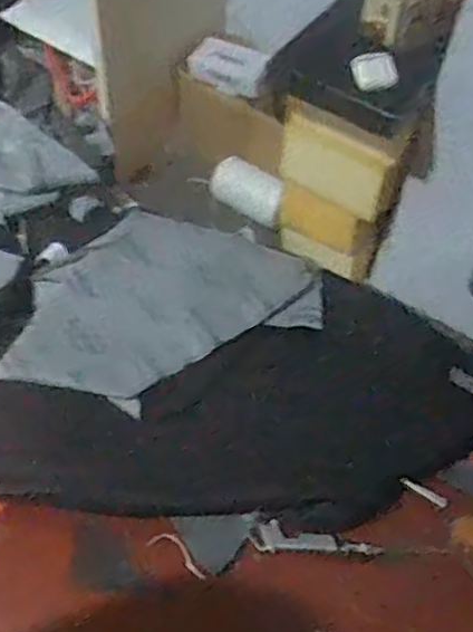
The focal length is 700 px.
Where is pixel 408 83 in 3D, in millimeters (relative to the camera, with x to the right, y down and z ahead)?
(195, -259, 856)

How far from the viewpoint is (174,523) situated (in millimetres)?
832

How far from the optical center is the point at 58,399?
35.17 inches

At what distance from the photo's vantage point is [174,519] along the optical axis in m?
0.834

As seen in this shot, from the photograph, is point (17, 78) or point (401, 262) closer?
point (401, 262)

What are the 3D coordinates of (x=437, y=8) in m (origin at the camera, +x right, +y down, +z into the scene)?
(0.210, -0.317, 0.804)

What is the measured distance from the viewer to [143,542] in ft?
2.713

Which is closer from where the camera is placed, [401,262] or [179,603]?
[179,603]

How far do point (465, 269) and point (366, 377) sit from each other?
0.199m

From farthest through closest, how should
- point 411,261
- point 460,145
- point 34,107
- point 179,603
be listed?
point 34,107 → point 411,261 → point 460,145 → point 179,603

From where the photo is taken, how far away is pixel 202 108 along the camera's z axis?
1.173 metres

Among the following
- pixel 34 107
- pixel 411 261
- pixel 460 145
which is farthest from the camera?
pixel 34 107

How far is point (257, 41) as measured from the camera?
121.7 cm

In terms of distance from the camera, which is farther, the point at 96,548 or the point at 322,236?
the point at 322,236

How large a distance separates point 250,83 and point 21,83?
14.98 inches

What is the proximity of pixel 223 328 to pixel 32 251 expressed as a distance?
303mm

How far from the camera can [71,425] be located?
34.68 inches

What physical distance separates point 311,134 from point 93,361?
40.0 cm

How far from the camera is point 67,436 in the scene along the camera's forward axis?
2.877 feet

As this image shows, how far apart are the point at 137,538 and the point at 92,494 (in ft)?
0.271

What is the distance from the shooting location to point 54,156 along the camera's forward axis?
3.400ft

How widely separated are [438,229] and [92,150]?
1.746 feet

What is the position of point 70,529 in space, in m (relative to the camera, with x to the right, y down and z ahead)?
(-0.207, 0.267, 0.834)
